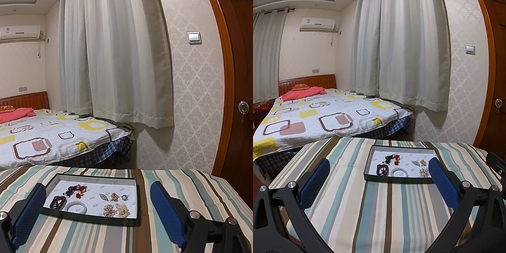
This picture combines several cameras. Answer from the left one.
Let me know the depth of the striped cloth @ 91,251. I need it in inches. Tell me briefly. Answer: The striped cloth @ 91,251 is at a depth of 10.2 in.
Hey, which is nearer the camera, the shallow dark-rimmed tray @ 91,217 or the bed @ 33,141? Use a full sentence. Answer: In the comparison between the shallow dark-rimmed tray @ 91,217 and the bed @ 33,141, the closer to the camera is the shallow dark-rimmed tray.
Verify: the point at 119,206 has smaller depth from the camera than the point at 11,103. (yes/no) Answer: Yes
